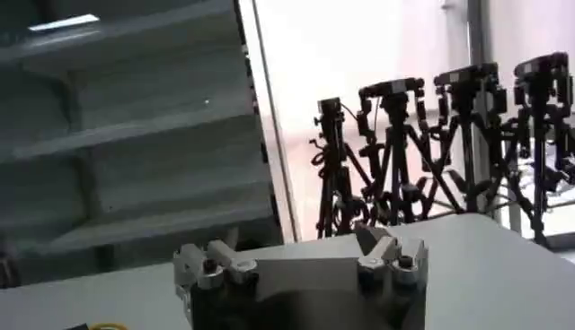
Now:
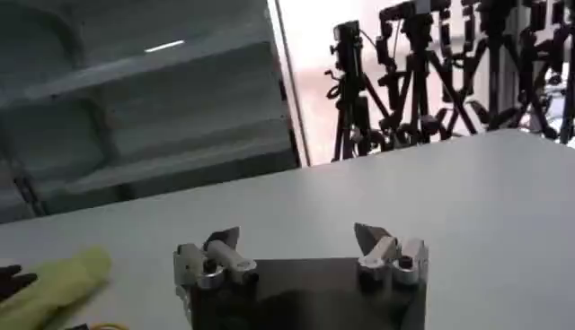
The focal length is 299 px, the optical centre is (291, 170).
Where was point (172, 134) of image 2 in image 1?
[158, 194]
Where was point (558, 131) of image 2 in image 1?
[532, 203]
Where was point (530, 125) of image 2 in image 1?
[507, 195]
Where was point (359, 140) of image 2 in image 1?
[342, 207]
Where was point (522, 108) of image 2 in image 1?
[496, 181]
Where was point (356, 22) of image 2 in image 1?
[337, 99]
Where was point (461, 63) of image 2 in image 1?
[437, 136]
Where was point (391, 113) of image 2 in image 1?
[373, 181]
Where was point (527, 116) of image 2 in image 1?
[502, 188]
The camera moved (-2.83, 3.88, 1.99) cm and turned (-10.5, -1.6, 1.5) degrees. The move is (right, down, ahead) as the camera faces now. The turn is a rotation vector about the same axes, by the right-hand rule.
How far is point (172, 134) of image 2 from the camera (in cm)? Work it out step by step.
Match in image 1: (158, 194)
Lens distortion: small
Without the rotation = (158, 194) rotated by (10.5, 1.6, -1.5) degrees = (168, 142)
Shift in y = 142 - 134 = 8 px, too small to triangulate
Depth by eye ≈ 142.0 cm
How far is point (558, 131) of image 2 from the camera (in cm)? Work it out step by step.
Match in image 1: (532, 203)
Lens distortion: small
Without the rotation = (532, 203) rotated by (10.5, 1.6, -1.5) degrees = (546, 142)
Shift in x = 546 - 558 = -12 px
Pixels from centre = 546 - 291 = 255 px
Depth = (focal length × move right - pixels from centre × move ahead) / shift = (299 × (-2.83) - 255 × 1.99) / (-12) = (-846.17 - 507.45) / (-12) = -1353.62 / (-12) = 112.8 cm
